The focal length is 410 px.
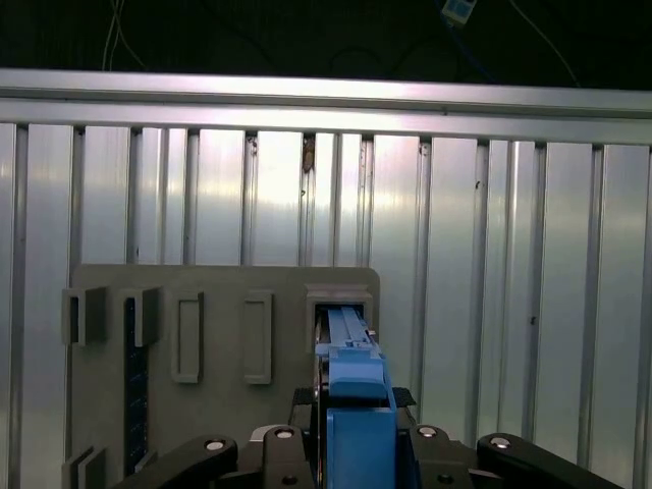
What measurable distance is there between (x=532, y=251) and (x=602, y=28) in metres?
1.17

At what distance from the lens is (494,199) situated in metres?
0.28

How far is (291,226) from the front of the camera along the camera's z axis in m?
0.28

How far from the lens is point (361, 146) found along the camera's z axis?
0.28m

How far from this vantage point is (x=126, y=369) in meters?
0.25

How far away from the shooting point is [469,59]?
1.08 metres

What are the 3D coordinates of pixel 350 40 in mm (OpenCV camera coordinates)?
(74, -559, 1076)

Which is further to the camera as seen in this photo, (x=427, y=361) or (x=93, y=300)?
(x=427, y=361)

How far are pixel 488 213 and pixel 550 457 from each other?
0.20 metres

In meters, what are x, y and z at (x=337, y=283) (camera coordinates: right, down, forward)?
(0.009, 0.023, 0.268)

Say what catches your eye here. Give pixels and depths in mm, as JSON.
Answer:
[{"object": "dark circuit strip", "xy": [130, 378], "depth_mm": 253}]

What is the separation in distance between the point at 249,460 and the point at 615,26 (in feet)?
4.69

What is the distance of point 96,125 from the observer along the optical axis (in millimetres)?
281

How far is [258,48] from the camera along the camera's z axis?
108.0 centimetres

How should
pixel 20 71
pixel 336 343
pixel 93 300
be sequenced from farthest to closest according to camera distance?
pixel 20 71 → pixel 93 300 → pixel 336 343

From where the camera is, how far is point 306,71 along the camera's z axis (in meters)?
1.08

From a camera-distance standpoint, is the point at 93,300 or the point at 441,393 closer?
the point at 93,300

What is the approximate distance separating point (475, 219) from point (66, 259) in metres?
0.29
